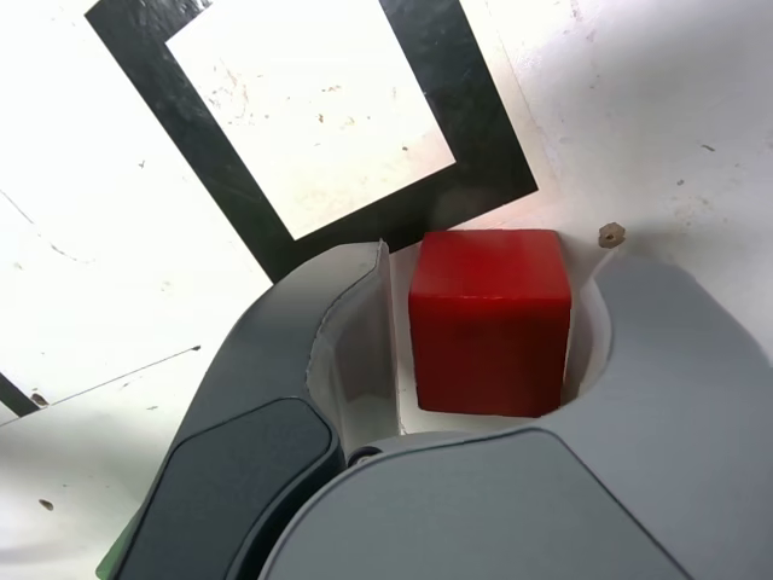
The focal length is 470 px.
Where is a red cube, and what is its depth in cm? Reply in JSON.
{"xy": [489, 319], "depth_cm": 11.5}
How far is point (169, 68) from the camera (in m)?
0.142
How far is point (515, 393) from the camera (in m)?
0.124
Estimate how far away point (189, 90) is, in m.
0.144
